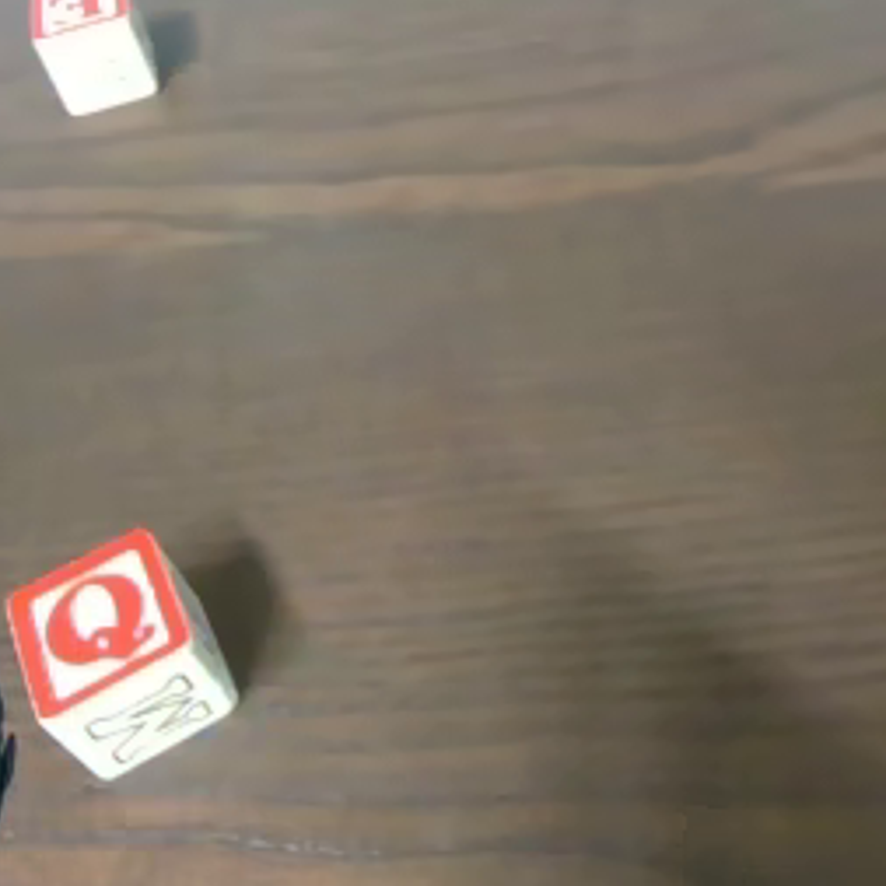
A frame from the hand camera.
**Please report the distance between the lens and the cube at column 131, row 688. Answer in cm. Roughly is fine. Format: JSON**
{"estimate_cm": 21}

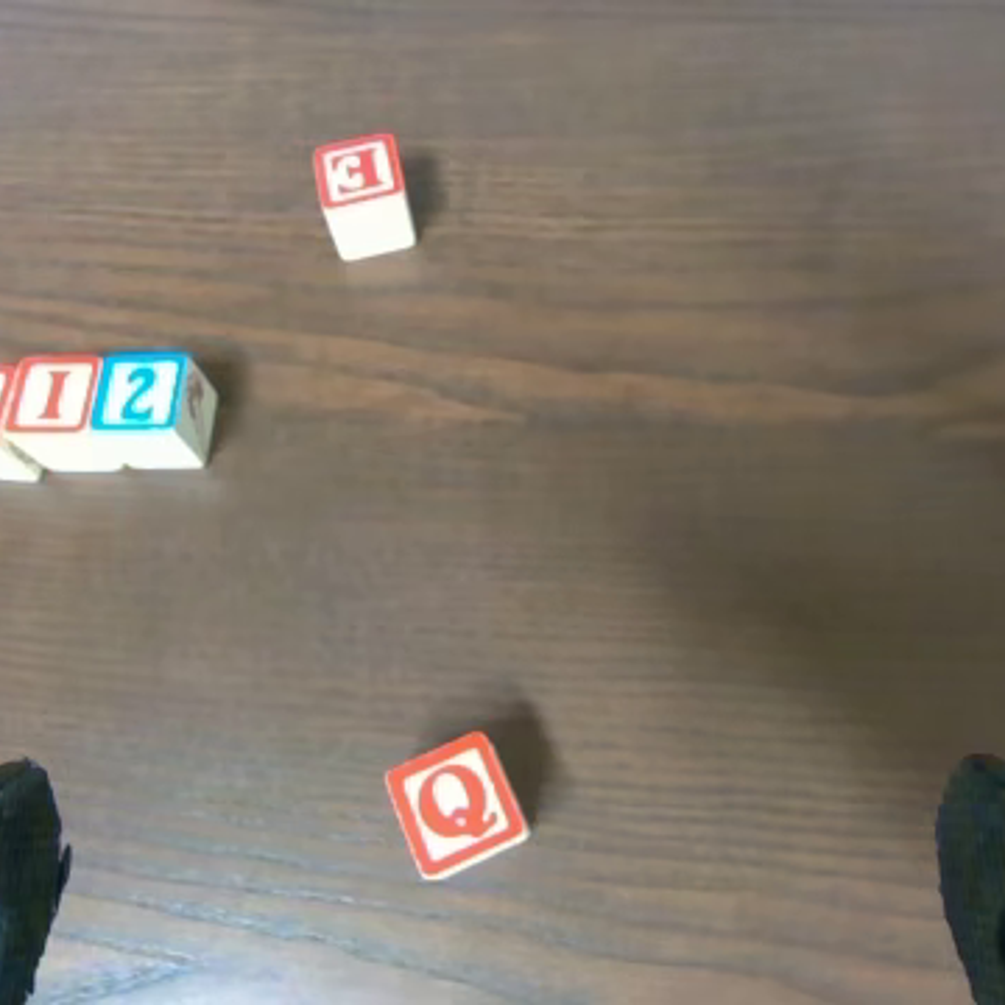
**Please report the distance between the lens and the cube at column 361, row 182. Answer in cm. Roughly is fine. Format: JSON**
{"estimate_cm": 32}

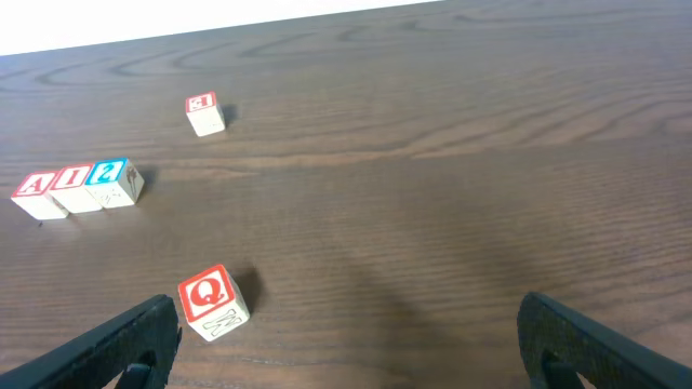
**Please report the distance between the lens and the cube at column 214, row 308. Answer in cm. Roughly is fine. Format: JSON**
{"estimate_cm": 21}

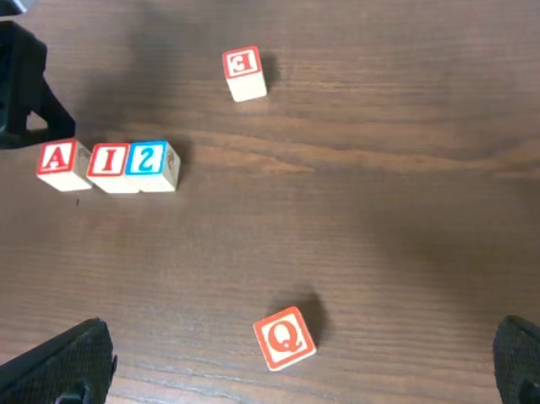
**Please report the distance between the lens and the cube at column 243, row 66. Answer in cm. Roughly is fine. Format: JSON**
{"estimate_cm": 33}

